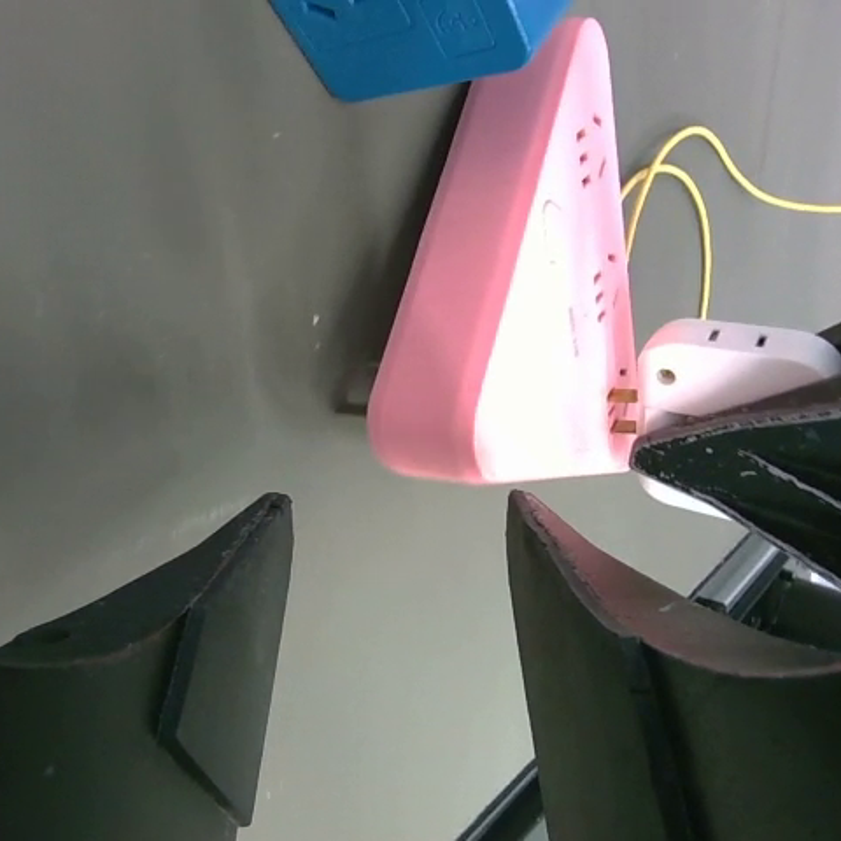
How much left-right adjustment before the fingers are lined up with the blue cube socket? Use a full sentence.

To line the gripper up with the blue cube socket, it needs to move 0.6 centimetres to the left.

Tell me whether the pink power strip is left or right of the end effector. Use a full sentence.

The pink power strip is positioned to the gripper's right.

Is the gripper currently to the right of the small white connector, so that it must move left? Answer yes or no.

No.

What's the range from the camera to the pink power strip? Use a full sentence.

Measured from the camera, the pink power strip is 16.3 centimetres away.

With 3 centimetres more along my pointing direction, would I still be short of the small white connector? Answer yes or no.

Yes.

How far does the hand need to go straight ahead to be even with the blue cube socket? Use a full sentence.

The fingertips would draw level with the blue cube socket after a forward move of 7.5 centimetres.

